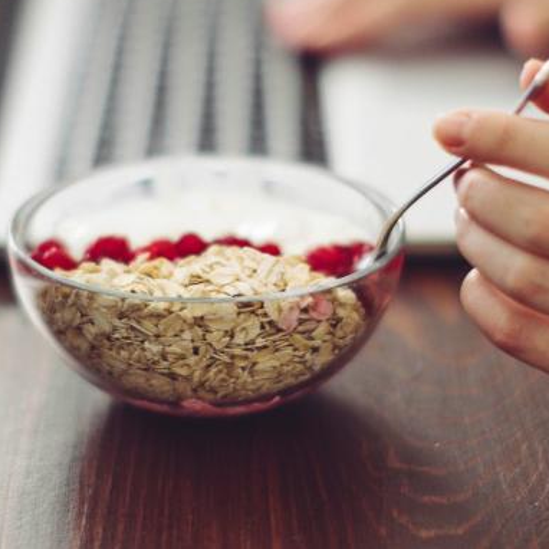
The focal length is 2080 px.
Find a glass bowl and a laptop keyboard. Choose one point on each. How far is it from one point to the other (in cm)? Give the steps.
Glass bowl: at (201, 326), depth ≈ 66.7 cm
Laptop keyboard: at (187, 78), depth ≈ 98.9 cm
Gap across the image ≈ 10.2 cm
Depth gap = 98.9 - 66.7 = 32.2 cm
Total distance = √(gap across the image² + depth gap²) = √(10.2² + 32.2²) = 33.8 cm
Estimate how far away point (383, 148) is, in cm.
91.1
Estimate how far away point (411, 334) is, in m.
0.784
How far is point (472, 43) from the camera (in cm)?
106.9
